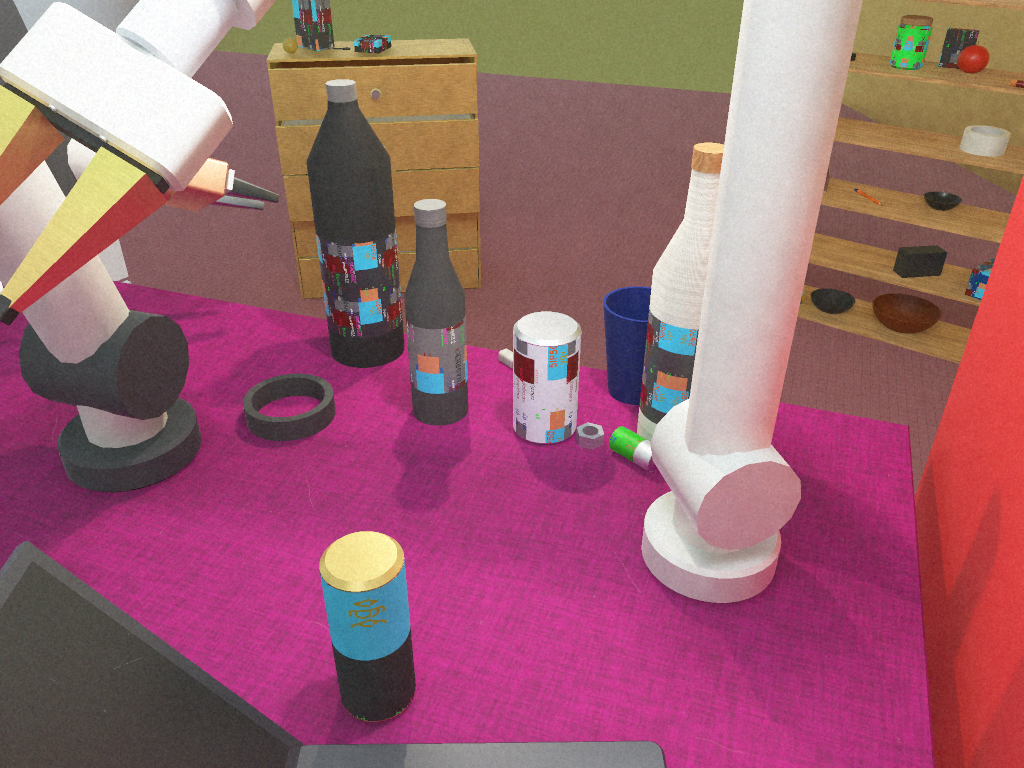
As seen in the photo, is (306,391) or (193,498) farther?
(306,391)

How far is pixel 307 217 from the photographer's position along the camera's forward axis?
2.35 m

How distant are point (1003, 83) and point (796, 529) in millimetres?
1733

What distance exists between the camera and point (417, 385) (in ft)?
2.83

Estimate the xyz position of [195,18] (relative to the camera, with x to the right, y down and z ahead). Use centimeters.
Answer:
(-18.3, -21.1, 48.3)

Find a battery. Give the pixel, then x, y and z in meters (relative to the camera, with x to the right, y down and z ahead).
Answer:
(632, 448), at (0.117, 0.063, 0.812)

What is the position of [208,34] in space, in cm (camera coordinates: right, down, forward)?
(-17.9, -20.6, 49.3)

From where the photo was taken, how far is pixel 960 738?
61.0 cm

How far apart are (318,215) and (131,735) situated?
0.58m

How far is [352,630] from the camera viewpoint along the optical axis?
527 millimetres

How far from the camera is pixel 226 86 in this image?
4900mm

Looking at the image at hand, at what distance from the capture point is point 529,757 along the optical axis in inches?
21.42

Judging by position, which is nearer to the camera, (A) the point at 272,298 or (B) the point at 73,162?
(B) the point at 73,162

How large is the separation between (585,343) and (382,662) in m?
1.85

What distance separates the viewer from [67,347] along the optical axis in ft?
2.34

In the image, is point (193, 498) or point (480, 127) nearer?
point (193, 498)

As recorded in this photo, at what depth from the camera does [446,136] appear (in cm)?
227.0

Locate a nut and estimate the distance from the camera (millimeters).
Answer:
(590,436), 840 millimeters

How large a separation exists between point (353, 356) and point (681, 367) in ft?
1.29
